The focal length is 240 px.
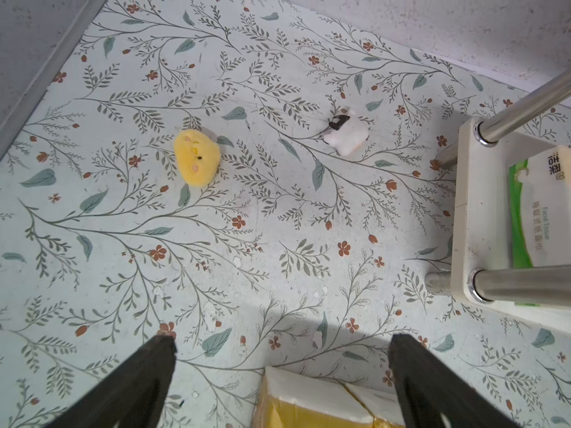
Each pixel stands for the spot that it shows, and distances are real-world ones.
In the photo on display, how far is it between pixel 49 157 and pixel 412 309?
0.438 metres

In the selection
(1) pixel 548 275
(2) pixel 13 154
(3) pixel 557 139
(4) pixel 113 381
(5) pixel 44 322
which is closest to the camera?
(4) pixel 113 381

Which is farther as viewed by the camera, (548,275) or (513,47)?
(513,47)

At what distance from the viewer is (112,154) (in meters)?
0.277

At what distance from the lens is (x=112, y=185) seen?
0.268 metres

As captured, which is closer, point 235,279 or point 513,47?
point 235,279

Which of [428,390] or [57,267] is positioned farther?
[57,267]

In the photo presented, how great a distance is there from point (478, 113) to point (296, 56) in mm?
279

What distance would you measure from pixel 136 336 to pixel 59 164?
0.644 ft

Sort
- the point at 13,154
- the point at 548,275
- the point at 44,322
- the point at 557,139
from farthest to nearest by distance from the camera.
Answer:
the point at 557,139 > the point at 13,154 > the point at 44,322 > the point at 548,275

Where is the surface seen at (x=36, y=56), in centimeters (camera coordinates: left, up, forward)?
(34.3, 20.4, 33.2)

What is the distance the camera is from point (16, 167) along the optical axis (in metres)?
0.262

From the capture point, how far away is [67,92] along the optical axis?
0.947 ft

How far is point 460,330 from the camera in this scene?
273 millimetres

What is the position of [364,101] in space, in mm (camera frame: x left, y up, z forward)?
(-111, 148, 332)

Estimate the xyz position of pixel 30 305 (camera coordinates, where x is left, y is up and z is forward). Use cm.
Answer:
(24.5, -8.2, 23.4)

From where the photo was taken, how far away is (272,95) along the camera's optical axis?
31.9 cm

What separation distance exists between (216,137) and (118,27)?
7.83 inches

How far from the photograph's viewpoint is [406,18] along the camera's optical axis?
0.369 metres

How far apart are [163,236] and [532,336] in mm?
438

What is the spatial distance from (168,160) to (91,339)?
7.30 inches

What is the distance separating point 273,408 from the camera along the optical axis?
6.82 inches

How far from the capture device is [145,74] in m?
0.305
